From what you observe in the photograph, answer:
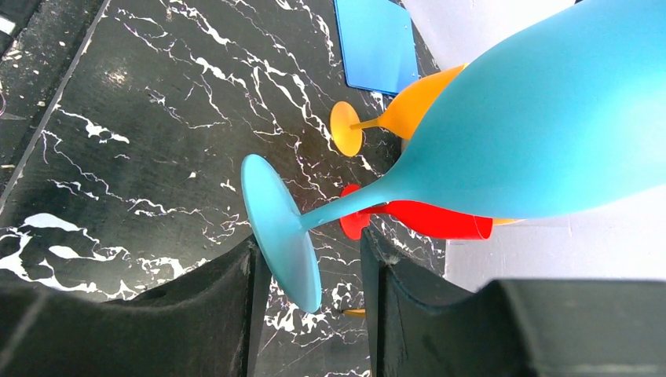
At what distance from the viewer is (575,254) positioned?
2.056 feet

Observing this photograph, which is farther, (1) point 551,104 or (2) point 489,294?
(1) point 551,104

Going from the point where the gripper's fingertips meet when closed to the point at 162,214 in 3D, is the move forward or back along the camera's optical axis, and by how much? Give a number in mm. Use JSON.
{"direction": "forward", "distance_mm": 101}

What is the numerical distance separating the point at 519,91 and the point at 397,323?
92 millimetres

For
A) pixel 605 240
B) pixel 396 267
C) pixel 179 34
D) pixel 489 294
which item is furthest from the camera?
pixel 605 240

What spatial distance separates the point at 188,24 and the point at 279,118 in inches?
4.65

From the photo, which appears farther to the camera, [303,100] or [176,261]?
[303,100]

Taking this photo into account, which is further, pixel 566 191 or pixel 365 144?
pixel 365 144

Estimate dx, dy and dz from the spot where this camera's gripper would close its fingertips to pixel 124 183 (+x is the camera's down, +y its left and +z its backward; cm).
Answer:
(-2.3, 13.5, -8.2)

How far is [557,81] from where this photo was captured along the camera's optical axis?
110 mm

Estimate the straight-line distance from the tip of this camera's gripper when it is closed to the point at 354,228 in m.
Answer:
0.309

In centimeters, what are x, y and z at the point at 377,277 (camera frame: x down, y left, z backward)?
(2.4, -1.2, -9.6)

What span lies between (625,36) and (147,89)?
0.893 feet

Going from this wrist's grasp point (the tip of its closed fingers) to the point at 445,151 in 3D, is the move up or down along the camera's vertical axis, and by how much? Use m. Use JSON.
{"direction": "up", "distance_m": 0.033}

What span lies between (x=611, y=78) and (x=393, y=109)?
11.97 inches

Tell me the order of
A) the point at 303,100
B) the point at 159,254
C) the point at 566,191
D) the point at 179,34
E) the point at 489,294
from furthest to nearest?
the point at 303,100
the point at 179,34
the point at 159,254
the point at 566,191
the point at 489,294

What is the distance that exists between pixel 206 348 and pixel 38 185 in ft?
0.642

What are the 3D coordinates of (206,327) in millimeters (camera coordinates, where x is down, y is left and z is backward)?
(27, 25, -68)

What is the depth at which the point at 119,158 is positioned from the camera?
231 millimetres

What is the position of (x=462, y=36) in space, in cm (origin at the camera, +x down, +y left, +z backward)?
(-35.0, -29.1, -76.1)

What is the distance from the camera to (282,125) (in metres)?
0.364

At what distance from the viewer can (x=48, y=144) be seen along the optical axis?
0.655 ft

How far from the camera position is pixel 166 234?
0.827 ft

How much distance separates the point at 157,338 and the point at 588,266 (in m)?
0.751

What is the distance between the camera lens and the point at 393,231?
0.553m

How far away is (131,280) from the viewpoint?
0.752ft

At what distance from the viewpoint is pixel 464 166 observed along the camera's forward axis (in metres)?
0.127
